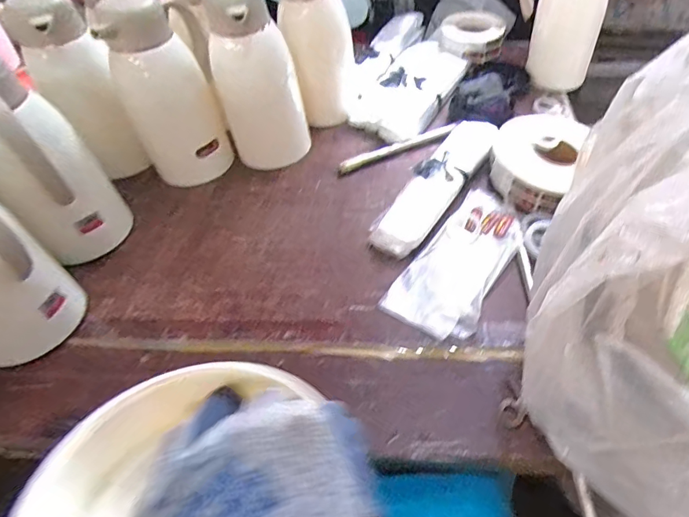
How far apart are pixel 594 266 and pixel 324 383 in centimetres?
34.2

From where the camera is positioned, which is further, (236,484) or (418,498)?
(418,498)

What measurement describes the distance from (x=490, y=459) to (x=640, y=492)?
187 millimetres

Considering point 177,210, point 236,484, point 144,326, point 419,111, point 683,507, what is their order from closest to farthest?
point 236,484 → point 683,507 → point 144,326 → point 177,210 → point 419,111

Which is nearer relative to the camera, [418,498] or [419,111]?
[418,498]

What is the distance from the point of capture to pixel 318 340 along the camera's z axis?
1.992ft

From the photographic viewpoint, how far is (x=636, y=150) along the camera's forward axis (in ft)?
1.306

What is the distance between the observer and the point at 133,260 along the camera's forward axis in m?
0.707

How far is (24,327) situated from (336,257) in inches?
15.01

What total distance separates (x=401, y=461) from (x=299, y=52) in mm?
685

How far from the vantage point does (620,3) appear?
1853 mm

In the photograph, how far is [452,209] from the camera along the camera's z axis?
70.9 centimetres

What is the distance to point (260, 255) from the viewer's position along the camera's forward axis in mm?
712

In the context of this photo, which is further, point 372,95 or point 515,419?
point 372,95

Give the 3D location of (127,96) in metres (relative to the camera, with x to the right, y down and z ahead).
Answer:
(-0.317, -0.242, 0.728)

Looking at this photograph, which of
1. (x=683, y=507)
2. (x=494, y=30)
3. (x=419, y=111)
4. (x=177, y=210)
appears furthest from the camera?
(x=494, y=30)

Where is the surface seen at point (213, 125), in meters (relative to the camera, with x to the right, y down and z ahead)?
(-0.207, -0.215, 0.774)

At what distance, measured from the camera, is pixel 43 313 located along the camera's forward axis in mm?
603

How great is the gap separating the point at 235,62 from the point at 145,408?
59.5 centimetres

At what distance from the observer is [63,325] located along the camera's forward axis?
0.634 m

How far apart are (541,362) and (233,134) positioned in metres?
0.608

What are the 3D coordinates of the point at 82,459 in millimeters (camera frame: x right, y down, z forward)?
(-123, 96, 244)

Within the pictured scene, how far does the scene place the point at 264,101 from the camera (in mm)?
768
